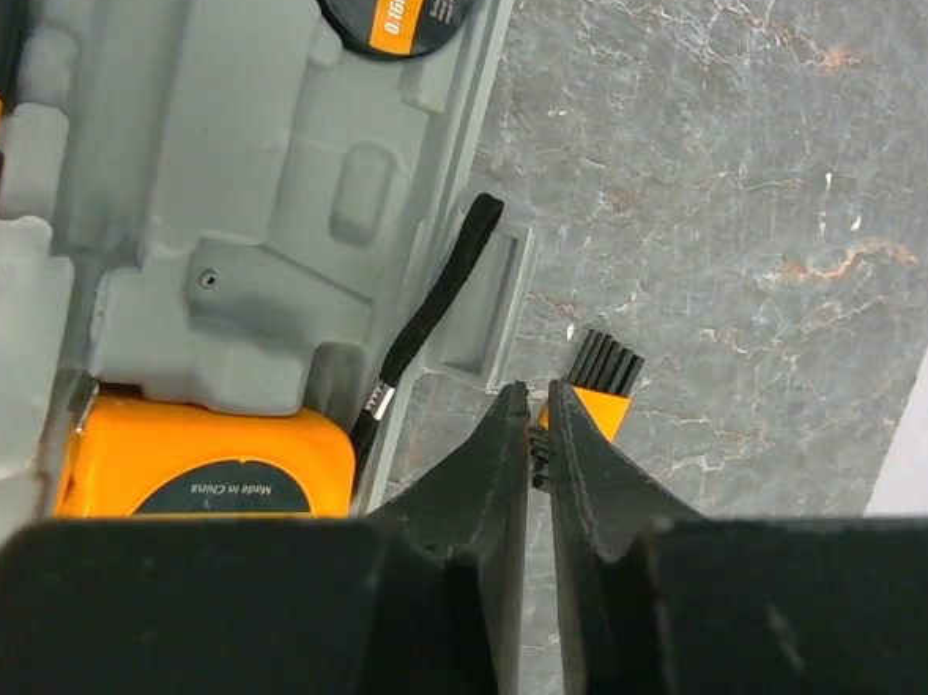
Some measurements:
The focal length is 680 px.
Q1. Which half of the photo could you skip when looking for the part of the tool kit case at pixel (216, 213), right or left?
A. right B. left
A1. A

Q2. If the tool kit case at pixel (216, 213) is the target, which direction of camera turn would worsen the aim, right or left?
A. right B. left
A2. A

